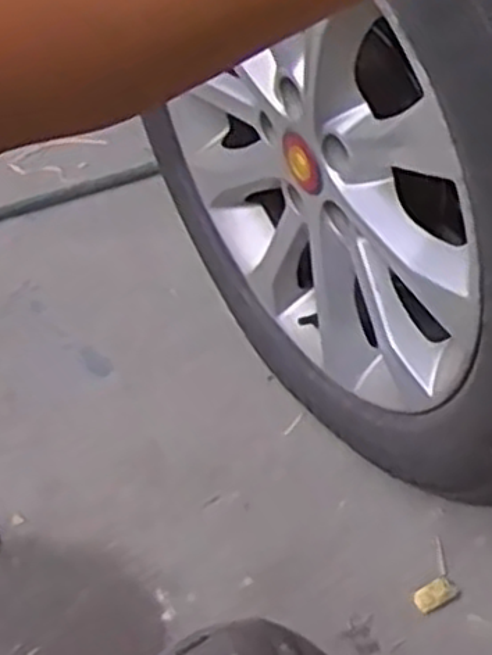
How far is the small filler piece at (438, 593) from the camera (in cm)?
90.2
